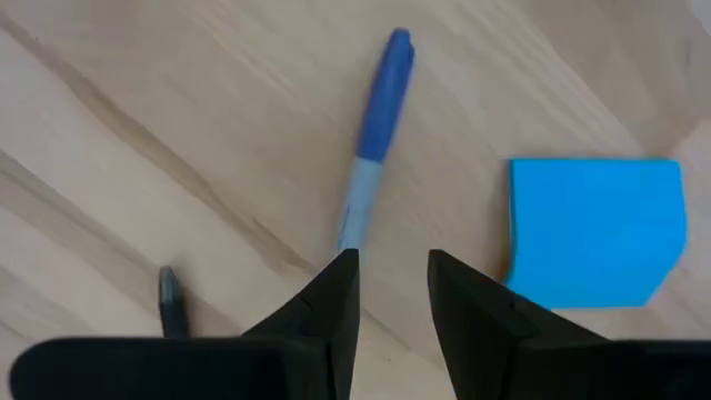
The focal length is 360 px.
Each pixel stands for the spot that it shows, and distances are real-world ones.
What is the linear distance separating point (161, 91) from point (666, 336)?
0.270m

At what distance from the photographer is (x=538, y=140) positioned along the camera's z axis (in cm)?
15.7

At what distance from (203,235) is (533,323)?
0.469 ft

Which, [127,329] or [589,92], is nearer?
[589,92]

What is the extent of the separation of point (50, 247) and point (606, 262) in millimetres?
256

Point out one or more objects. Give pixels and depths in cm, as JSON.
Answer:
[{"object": "blue notepad", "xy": [596, 227], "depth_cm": 16.1}, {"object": "purple cap", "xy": [376, 122], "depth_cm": 14.3}]

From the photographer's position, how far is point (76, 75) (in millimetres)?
144

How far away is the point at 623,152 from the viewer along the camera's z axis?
0.160 metres

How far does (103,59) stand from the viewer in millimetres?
143

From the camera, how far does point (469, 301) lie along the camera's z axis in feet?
0.240

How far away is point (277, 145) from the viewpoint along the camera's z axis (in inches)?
6.06

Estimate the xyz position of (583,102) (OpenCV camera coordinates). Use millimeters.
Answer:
(98, -43, 154)

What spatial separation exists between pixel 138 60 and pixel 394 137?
0.360ft

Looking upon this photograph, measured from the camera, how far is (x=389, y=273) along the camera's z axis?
0.559ft

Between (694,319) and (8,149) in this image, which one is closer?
(8,149)

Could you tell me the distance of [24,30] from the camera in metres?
0.140

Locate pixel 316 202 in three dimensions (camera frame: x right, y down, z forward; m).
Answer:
(-0.018, 0.000, 0.161)
